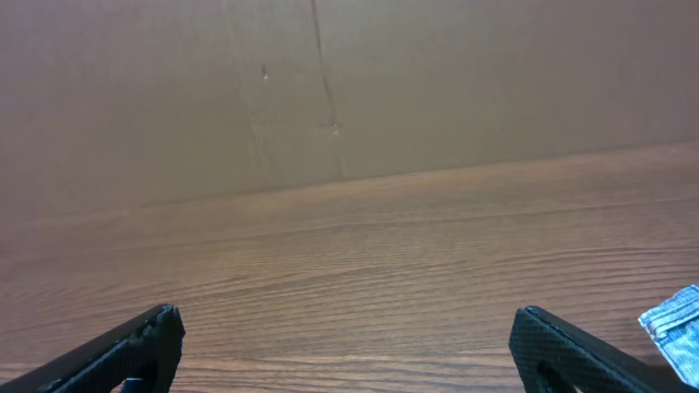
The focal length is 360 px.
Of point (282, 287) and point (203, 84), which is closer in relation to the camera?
point (282, 287)

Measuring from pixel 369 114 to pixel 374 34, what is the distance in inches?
4.85

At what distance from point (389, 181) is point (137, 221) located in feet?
1.553

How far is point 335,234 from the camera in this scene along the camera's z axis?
49.2 cm

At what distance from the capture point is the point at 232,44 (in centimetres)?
57.2

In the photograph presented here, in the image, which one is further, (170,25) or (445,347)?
(170,25)

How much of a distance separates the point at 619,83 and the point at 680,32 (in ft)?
0.298

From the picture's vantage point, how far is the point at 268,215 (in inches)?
22.77

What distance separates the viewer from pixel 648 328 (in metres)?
0.218

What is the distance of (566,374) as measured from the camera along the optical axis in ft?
0.241

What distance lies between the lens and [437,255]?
40.8 centimetres

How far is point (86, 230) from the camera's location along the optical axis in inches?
25.94

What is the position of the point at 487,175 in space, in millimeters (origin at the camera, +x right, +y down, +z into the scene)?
(228, -32, 570)

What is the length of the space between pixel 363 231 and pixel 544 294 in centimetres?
22.7

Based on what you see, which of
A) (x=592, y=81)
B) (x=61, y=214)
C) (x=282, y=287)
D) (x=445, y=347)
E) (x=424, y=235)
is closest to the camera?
(x=445, y=347)

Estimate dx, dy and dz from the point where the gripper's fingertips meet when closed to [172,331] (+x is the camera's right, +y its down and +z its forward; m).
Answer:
(-0.045, 0.000, -0.004)

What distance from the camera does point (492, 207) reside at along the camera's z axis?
479 millimetres

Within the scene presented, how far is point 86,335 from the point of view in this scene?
39.0cm

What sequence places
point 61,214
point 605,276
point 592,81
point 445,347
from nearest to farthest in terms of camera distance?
point 445,347 → point 605,276 → point 592,81 → point 61,214

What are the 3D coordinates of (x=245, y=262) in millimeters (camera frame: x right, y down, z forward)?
(-133, 89, 467)

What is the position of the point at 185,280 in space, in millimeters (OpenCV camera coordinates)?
(-208, 110, 455)

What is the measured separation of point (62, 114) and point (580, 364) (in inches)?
33.07

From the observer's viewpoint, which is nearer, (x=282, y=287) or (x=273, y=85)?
(x=282, y=287)

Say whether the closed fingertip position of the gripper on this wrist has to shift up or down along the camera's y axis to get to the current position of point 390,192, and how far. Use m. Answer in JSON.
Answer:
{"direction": "up", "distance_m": 0.039}

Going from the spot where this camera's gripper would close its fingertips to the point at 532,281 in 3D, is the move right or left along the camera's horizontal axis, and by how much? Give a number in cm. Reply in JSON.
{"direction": "right", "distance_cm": 18.3}

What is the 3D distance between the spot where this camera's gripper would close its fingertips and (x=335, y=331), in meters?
0.258
